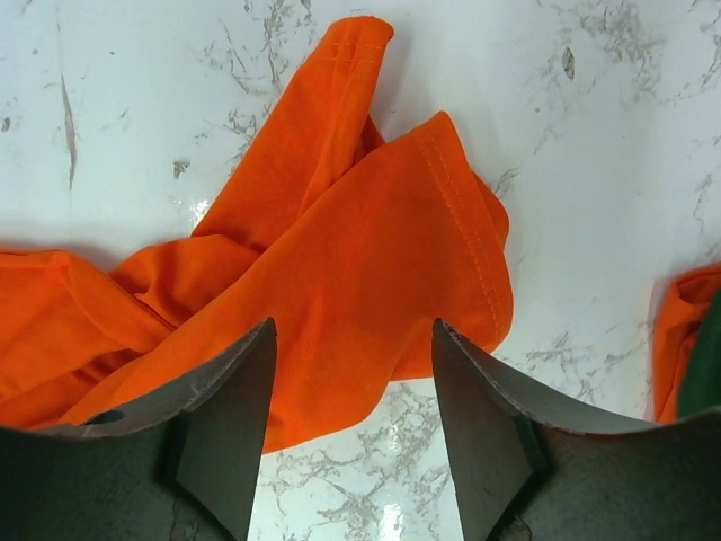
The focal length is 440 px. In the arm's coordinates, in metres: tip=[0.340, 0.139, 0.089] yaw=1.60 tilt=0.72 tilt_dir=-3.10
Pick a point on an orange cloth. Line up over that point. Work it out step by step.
Orange cloth: at (690, 293)
Going straight down, the gripper lands at: (354, 307)
Gap right in the image ≈ 0.167 m
Gap up in the image ≈ -0.001 m
Image right, in the arm's axes = (cos(yaw), sin(yaw)) = (cos(1.60), sin(1.60)) = (-0.029, 1.000)
Image up, in the arm's axes = (-sin(yaw), cos(yaw)) = (-1.000, -0.029)
Move = gap right × image right + gap up × image up = 0.167 × (-0.029, 1.000) + (-0.001) × (-1.000, -0.029) = (-0.004, 0.167) m
Target = tip + move = (0.340, 0.139) + (-0.004, 0.167) = (0.336, 0.306) m
Distance to move = √((-0.004)² + 0.167²) = 0.167 m
Lined up before moving (within 0.02 m)? 0.167 ≥ 0.02, so no
